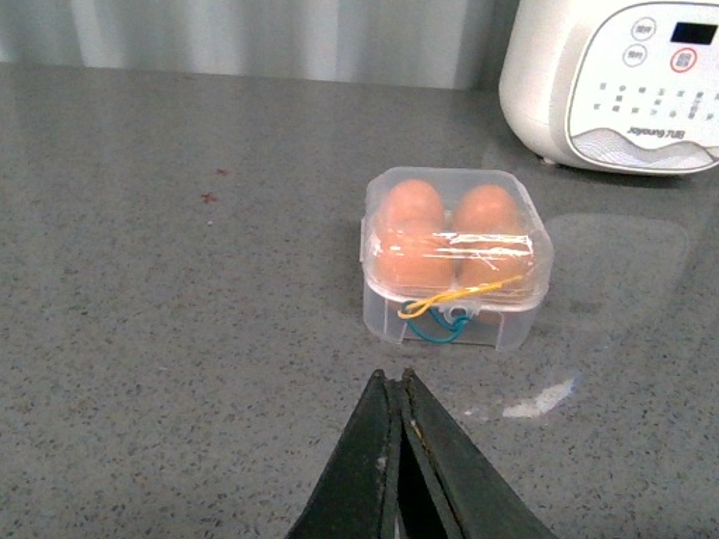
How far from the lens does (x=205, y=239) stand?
14.97 inches

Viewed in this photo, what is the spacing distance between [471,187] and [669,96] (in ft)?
0.729

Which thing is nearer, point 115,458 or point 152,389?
point 115,458

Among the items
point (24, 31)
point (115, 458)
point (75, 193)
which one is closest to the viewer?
point (115, 458)

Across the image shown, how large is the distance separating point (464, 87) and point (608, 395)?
51.5 centimetres

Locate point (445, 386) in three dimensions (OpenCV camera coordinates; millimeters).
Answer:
(43, 59, 285)

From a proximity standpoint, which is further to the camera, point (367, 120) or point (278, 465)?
point (367, 120)

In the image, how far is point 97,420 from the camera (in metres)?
0.248

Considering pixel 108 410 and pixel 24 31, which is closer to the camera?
pixel 108 410

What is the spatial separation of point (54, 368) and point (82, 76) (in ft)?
1.718

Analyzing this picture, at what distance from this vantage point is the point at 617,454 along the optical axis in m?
0.259

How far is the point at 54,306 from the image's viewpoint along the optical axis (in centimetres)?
30.9

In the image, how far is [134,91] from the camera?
0.639m

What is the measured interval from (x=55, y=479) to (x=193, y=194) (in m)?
0.257

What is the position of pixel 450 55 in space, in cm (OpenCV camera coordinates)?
(11.0, -26.2, 69.0)

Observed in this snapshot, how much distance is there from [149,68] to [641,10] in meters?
0.554

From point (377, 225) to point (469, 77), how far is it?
1.536 feet

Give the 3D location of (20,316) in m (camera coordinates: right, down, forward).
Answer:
(-0.188, 0.026, 0.300)

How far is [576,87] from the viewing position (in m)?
0.447

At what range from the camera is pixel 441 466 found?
7.4 cm

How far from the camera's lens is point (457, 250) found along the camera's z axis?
29.0cm

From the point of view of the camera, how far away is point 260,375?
0.279 metres

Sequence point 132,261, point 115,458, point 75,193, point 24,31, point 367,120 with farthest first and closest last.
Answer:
point 24,31, point 367,120, point 75,193, point 132,261, point 115,458
